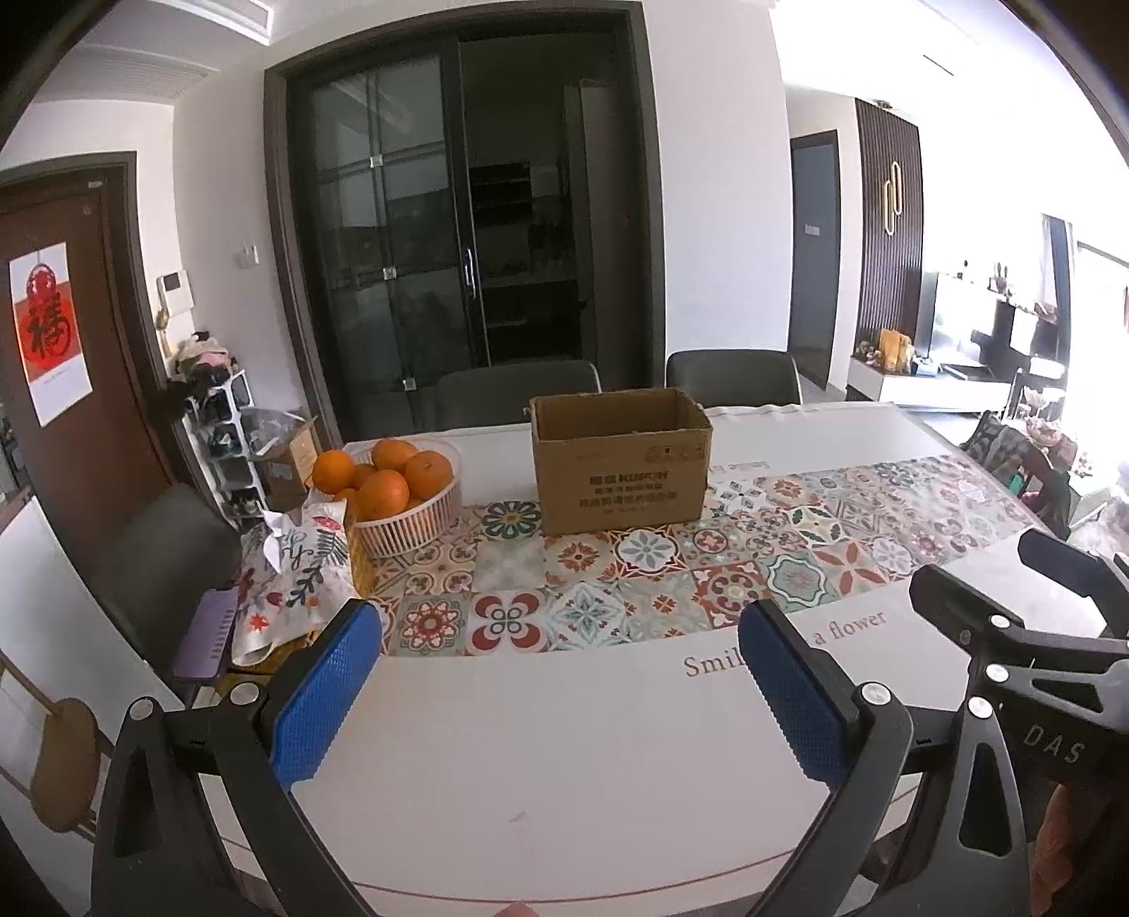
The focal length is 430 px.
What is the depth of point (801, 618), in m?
0.438
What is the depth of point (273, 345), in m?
1.535
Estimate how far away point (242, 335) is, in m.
1.487
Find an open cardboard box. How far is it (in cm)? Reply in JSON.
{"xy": [619, 460], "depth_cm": 54.6}
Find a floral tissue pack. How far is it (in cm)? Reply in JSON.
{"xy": [296, 586], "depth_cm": 33.9}
